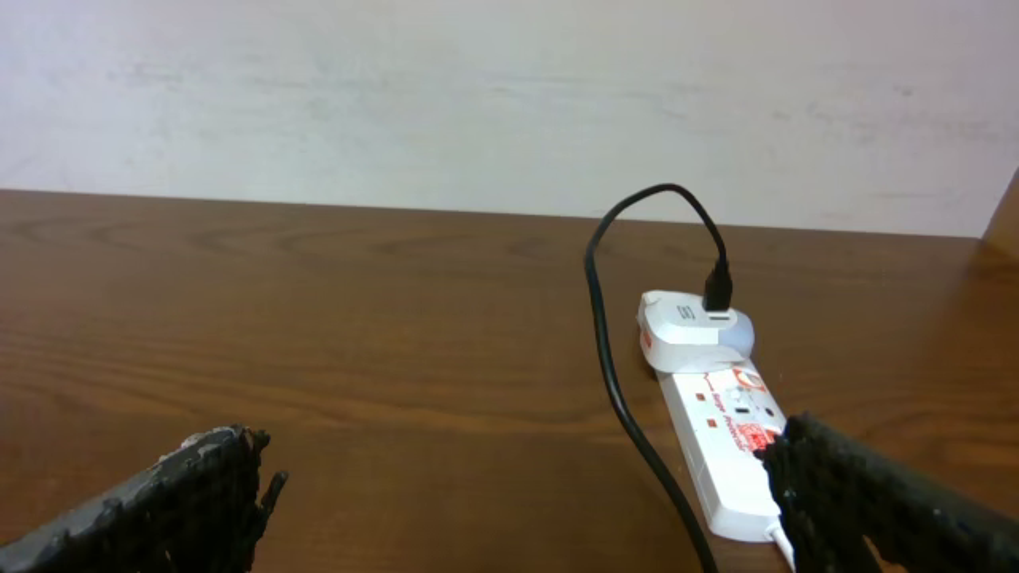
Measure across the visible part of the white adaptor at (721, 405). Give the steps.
Real span ≈ 15.5 cm
Endpoints: (680, 294), (772, 540)
Apparent span = √((772 − 680)² + (540 − 294)²) = 263 px
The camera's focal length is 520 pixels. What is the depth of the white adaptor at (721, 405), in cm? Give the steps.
Depth = focal length × real span ÷ apparent span = 520 × 15.5 ÷ 263 = 30.6 cm
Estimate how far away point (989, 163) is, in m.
0.576
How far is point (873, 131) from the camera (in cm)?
56.4
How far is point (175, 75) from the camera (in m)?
0.554
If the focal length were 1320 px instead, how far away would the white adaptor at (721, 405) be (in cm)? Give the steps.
Depth = focal length × real span ÷ apparent span = 1320 × 15.5 ÷ 263 = 77.8 cm
